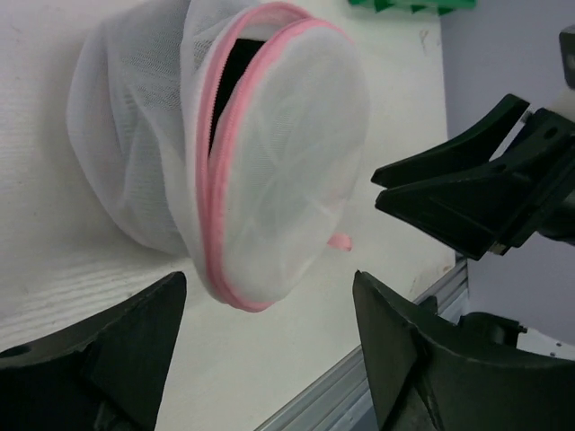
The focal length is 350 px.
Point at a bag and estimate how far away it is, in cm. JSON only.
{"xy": [218, 179], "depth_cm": 14.1}
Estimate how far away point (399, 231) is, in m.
0.546
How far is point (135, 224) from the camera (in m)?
0.221
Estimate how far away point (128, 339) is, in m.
0.091
